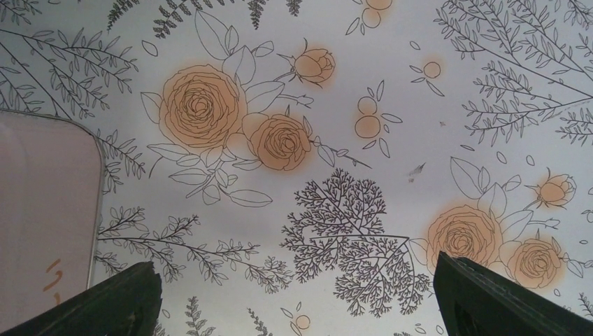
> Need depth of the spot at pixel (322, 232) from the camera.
Approximately 14.8 cm.
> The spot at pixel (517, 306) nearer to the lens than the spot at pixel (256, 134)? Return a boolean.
True
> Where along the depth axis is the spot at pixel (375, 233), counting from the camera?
Approximately 15.0 cm.
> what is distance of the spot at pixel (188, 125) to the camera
Approximately 14.2 cm.
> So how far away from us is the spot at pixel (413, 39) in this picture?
Approximately 14.5 cm.
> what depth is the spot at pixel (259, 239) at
Approximately 14.7 cm.
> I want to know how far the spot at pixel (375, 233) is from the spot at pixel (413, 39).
Approximately 9.7 cm.
